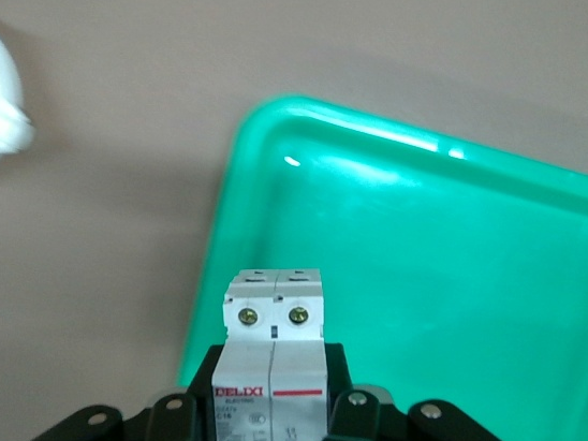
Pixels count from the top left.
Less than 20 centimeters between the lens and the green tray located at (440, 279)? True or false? False
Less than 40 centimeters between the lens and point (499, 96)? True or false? True
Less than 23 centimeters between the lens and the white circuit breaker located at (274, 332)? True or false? True
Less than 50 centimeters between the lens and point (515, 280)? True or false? True
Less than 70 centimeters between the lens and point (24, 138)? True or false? True
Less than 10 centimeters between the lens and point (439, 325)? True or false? False
